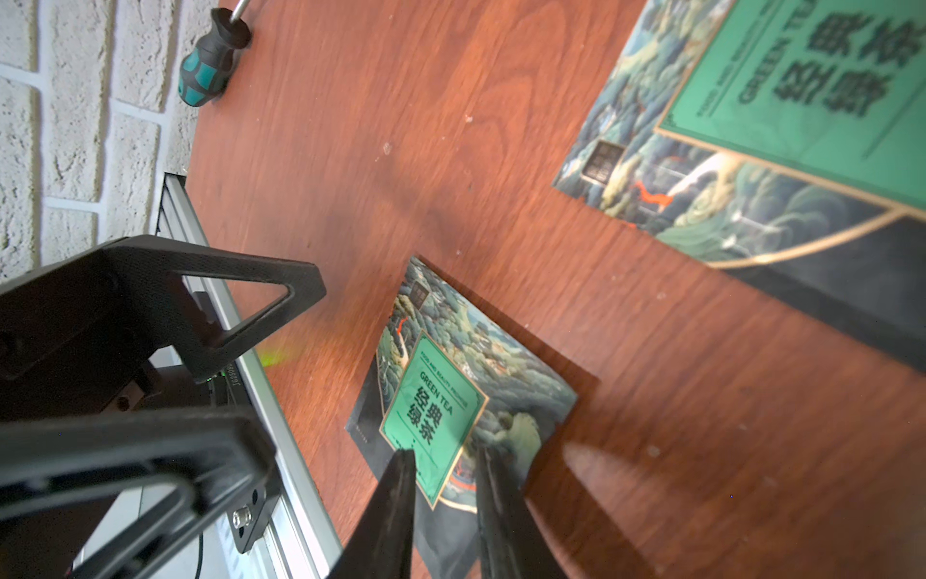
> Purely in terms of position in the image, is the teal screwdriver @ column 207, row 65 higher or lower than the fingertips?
higher
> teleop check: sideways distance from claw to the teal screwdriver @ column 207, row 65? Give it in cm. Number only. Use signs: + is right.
-19.4
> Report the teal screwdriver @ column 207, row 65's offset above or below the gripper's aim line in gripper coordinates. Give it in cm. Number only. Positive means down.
-11.8
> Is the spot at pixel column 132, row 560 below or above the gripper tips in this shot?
below
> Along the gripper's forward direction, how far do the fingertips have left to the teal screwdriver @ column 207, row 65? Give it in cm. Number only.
24.1
